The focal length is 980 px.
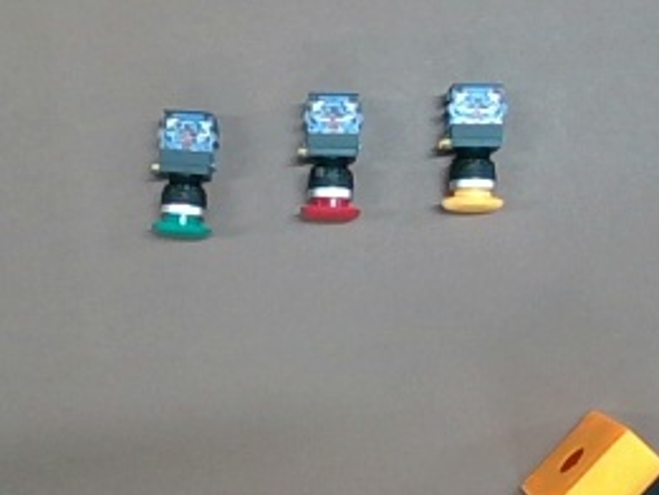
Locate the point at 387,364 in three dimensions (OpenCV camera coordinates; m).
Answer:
(0.038, 0.079, 0.651)

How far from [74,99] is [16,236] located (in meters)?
0.098

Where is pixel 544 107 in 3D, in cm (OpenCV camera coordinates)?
(13.9, -9.1, 65.2)

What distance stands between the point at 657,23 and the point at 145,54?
13.16 inches

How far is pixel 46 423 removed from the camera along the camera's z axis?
2.122 feet

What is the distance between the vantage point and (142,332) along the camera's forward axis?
64.8 cm

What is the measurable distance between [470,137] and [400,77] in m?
0.066

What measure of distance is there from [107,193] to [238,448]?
0.628 feet

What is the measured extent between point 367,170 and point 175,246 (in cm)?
13.6

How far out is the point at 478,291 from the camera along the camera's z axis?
65.2cm

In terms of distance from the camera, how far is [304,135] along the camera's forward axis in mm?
649

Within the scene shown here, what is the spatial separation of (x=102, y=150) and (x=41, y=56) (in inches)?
2.87

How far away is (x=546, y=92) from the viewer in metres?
0.652

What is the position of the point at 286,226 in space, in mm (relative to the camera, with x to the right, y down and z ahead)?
(-29, -13, 650)

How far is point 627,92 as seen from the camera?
65.3cm

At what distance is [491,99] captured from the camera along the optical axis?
2.048 ft

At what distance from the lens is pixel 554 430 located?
0.653 m

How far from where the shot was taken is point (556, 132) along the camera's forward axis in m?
0.652
